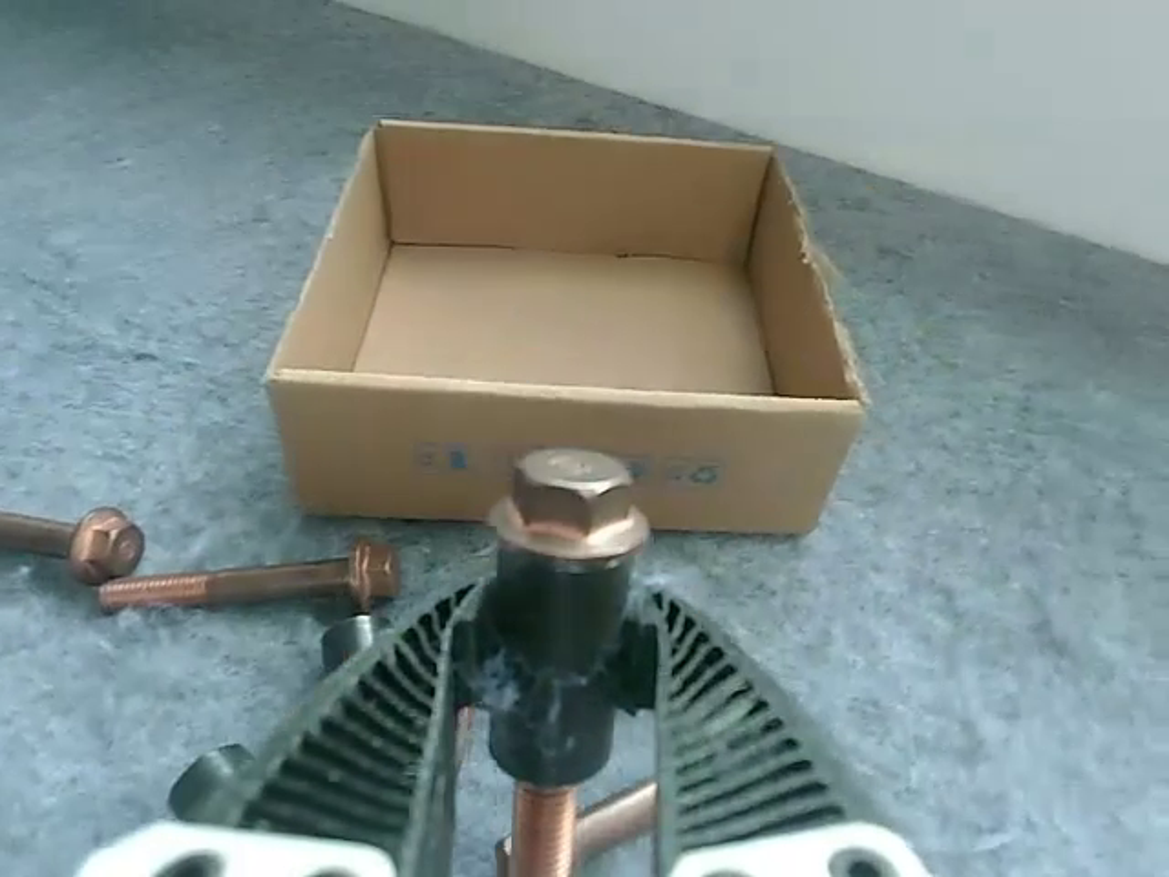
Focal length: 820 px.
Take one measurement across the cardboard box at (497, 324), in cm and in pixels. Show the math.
Physical span ≈ 15.7 cm
Opposite edges: (292, 314), (843, 341)
Span in pixels = √((843 − 292)² + (341 − 314)²) = 552 px
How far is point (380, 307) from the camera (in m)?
0.315
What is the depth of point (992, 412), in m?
0.303
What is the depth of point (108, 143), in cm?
39.6
